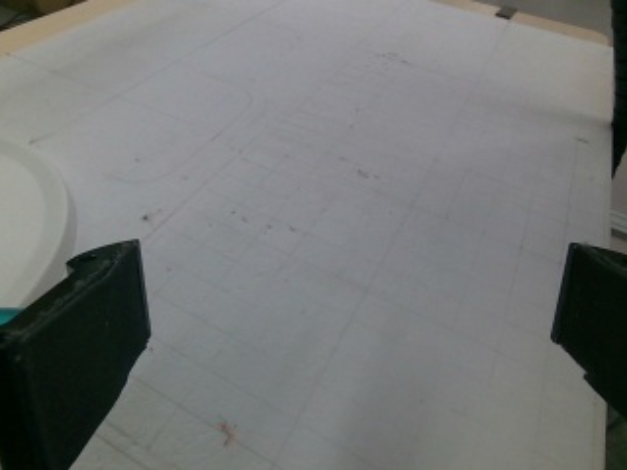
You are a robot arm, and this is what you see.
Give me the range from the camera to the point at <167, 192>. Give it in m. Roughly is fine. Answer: 0.27 m
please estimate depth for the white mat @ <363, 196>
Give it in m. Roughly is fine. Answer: 0.28 m
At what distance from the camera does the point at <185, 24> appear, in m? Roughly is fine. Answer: 0.46 m
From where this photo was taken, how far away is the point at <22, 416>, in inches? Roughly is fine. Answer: 2 in
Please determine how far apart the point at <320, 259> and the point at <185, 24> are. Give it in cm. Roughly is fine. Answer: 35 cm
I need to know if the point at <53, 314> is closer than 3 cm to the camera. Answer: No
